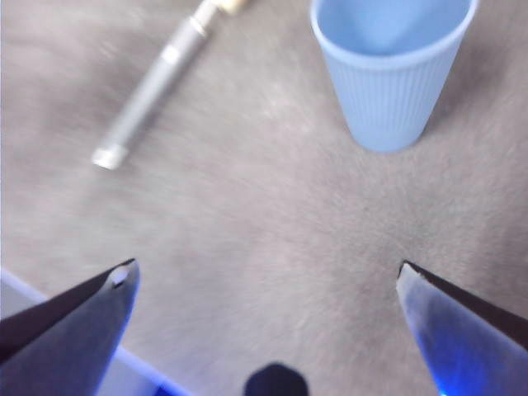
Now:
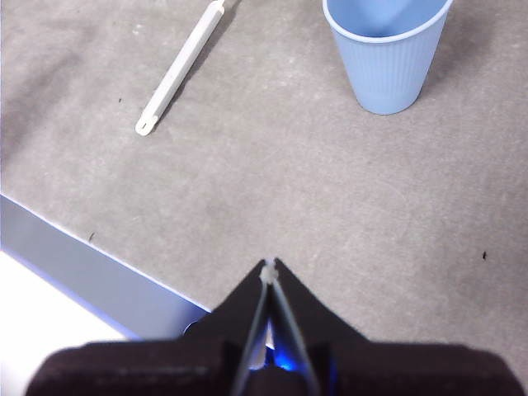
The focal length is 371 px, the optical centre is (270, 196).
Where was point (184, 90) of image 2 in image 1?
[155, 117]
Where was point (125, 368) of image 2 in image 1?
on the gripper
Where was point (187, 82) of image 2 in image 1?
[159, 109]
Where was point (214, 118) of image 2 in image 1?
[187, 150]
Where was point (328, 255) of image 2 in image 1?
[318, 322]
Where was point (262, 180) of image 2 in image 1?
[241, 225]
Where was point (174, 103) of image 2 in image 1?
[142, 132]
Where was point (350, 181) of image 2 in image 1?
[343, 230]
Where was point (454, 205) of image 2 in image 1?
[469, 264]
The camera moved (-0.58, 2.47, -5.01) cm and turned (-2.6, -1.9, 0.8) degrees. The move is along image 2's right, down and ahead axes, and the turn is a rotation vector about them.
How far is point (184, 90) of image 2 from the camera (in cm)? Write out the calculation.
Match in image 1: (155, 117)
Lens distortion: small
With the camera's turn undone = (155, 117) rotated by (2.6, 1.9, -0.8) degrees = (166, 102)
Disparity in x = 166 - 184 = -18 px
Pixels from centre = 166 - 270 = -104 px
Depth = (focal length · move right - pixels from centre · move ahead) / disparity = (371 · (-0.58) - (-104) · (-5.01)) / (-18) = (-215.18 - 521.04) / (-18) = -736.22 / (-18) = 40.9 cm
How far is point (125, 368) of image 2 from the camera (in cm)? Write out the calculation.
Match in image 1: it moves with the camera, so can't triangulate
Depth ≈ 5.3 cm
